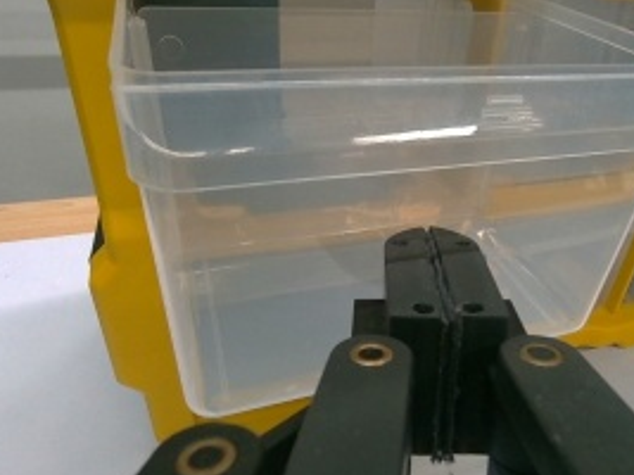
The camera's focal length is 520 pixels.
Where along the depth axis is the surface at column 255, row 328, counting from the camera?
I'd say 151 mm.
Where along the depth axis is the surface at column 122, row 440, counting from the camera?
I'd say 252 mm.
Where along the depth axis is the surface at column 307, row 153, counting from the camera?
I'd say 87 mm.
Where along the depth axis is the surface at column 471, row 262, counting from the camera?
I'd say 97 mm.
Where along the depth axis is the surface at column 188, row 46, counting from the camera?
I'd say 208 mm.
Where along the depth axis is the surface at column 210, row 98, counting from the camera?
I'd say 79 mm.
